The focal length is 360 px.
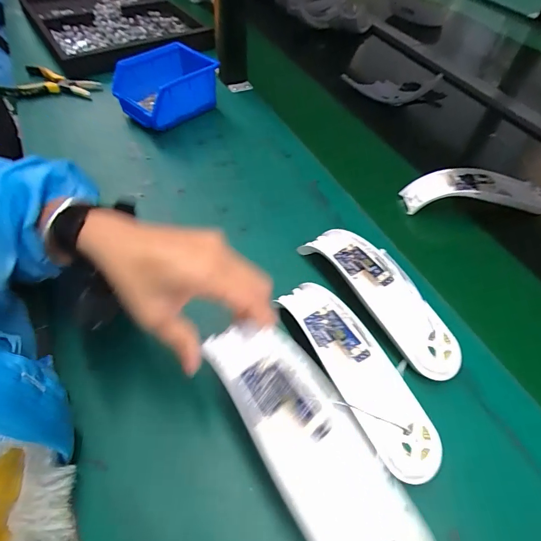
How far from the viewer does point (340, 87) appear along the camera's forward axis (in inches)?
29.35

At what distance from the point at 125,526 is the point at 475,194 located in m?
0.51

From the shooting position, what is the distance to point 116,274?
239 millimetres

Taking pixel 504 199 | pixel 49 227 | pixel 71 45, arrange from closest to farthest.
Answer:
1. pixel 49 227
2. pixel 504 199
3. pixel 71 45

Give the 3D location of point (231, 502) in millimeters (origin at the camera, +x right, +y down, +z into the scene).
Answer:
(-30, 180, 280)

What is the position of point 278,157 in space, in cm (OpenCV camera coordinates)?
(1.2, -17.0, 54.1)

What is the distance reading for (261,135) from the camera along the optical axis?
0.56 m

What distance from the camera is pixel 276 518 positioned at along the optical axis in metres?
0.28

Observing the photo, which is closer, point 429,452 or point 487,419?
point 429,452

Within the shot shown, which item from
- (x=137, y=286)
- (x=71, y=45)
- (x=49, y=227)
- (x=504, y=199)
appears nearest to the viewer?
(x=137, y=286)

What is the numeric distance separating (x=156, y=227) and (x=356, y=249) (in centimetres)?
20.8

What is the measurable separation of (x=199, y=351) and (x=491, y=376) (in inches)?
10.76

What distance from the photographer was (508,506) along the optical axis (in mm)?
286

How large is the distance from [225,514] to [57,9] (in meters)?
0.95

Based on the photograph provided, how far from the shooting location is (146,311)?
0.24m

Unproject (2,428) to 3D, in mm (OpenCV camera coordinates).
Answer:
(-152, 90, 205)

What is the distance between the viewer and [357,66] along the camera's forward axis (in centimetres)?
99.7

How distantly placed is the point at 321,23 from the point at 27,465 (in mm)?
960

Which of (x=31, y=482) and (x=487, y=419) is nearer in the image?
(x=31, y=482)

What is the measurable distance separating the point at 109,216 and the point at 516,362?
47.1cm

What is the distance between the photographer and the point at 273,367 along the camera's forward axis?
0.760ft

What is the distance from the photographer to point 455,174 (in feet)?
1.58

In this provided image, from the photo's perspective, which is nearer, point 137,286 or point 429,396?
point 137,286
